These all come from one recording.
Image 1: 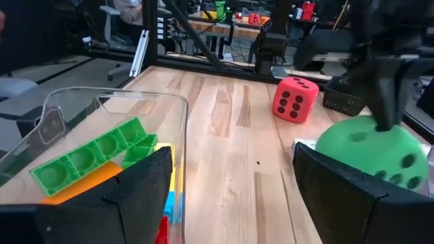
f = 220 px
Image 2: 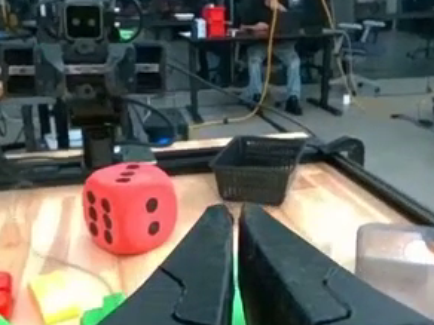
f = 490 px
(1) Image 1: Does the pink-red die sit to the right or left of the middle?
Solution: right
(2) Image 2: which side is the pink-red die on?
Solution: left
